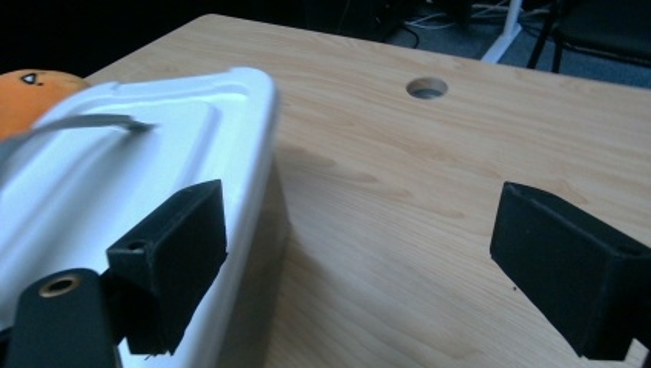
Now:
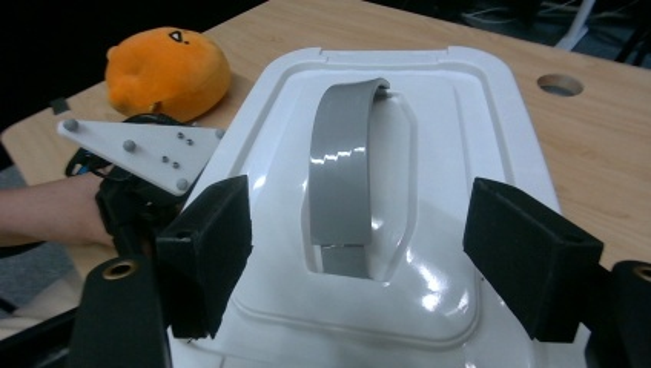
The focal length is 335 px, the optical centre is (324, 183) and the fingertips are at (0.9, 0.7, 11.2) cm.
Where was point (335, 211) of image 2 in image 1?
out of view
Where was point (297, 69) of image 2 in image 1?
[87, 106]
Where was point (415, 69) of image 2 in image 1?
[196, 95]
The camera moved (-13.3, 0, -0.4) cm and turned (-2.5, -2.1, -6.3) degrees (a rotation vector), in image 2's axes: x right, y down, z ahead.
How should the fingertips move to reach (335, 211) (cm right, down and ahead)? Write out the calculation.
Match in image 1: out of view, so can't triangulate
Depth by eye: about 13.2 cm
Right of the camera = (x - centre x) * depth / focal length = (335 - 324) * 13.2 / 335 = 0.4 cm
Down from the camera = (y - centre y) * depth / focal length = (211 - 183) * 13.2 / 335 = 1.1 cm
From the fingertips = (right, down, depth) - fingertips = (0.4, 1.1, 13.2) - (0.9, 0.7, 11.2) = (-0.5, 0.4, 2.0) cm
Would closing now pinch that exact spot? no
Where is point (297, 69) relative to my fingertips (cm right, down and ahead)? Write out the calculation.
Match in image 1: (87, 106)
Lens distortion: small
Corrected for the turn = (87, 106) rotated by (2.5, 2.1, 6.3) degrees = (113, 68)
Disparity in x = 113 - 297 = -184 px
Pixels from centre = 113 - 324 = -211 px
Depth = (focal length * move right - pixels from centre * move ahead) / disparity = (335 * (-13.3) - (-211) * (-0.4)) / (-184) = (-4455.5 - 84.4) / (-184) = -4539.9 / (-184) = 24.7 cm
Right of the camera = (x - centre x) * depth / focal length = (297 - 324) * 24.7 / 335 = -2.0 cm
Down from the camera = (y - centre y) * depth / focal length = (69 - 183) * 24.7 / 335 = -8.4 cm
From the fingertips = (right, down, depth) - fingertips = (-2.0, -8.4, 24.7) - (0.9, 0.7, 11.2) = (-2.9, -9.1, 13.5) cm
Would closing now pinch that exact spot? no
